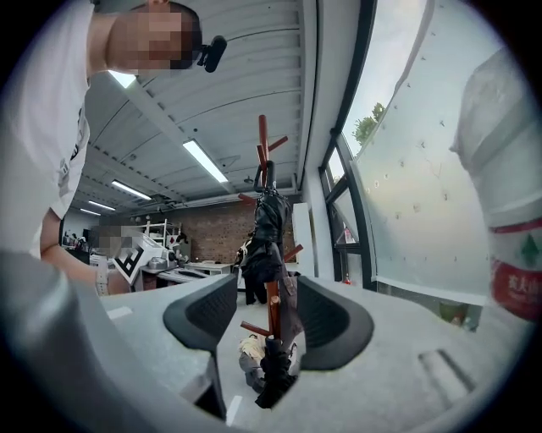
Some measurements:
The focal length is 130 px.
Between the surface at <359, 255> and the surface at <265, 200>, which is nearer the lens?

The surface at <265, 200>

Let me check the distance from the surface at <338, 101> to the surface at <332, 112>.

0.5 ft

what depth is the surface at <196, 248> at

11.3 ft

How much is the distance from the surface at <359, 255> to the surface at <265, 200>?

5.6 ft

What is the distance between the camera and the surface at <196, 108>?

4.1 ft

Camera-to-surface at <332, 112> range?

3.9 ft

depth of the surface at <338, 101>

3.4 ft

